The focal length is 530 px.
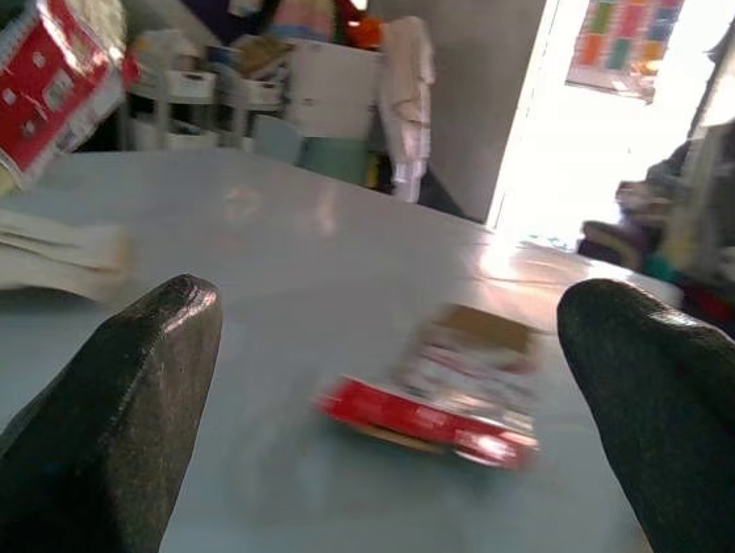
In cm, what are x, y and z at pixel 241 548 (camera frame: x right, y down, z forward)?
(-5.2, 11.3, 21.9)

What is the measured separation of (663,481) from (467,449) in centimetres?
21.6

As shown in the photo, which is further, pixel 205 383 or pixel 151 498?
pixel 205 383

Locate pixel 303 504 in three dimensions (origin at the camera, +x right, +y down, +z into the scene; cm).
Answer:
(-3.0, 10.6, 24.7)

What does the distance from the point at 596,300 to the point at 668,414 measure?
0.074 ft

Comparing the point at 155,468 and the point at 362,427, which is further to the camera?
the point at 362,427

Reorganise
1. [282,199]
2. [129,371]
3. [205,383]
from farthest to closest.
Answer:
[282,199], [205,383], [129,371]

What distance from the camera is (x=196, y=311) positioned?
0.281 ft

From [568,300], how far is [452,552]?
0.604ft

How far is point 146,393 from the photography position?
0.217 ft

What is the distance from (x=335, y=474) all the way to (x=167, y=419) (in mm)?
212

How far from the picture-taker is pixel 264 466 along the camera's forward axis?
26.3cm

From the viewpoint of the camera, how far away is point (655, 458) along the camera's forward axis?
2.99 inches

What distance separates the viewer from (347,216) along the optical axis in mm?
779

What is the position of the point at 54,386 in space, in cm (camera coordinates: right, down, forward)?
(-3.9, 1.4, 6.5)

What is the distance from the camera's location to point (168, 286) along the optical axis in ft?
0.292

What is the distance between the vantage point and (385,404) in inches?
12.47

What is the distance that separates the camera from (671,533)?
0.074m

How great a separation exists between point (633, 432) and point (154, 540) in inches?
2.76

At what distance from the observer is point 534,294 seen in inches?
22.29

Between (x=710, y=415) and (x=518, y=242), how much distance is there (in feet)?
2.386

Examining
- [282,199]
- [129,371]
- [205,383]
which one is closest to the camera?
[129,371]

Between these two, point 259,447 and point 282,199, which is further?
point 282,199
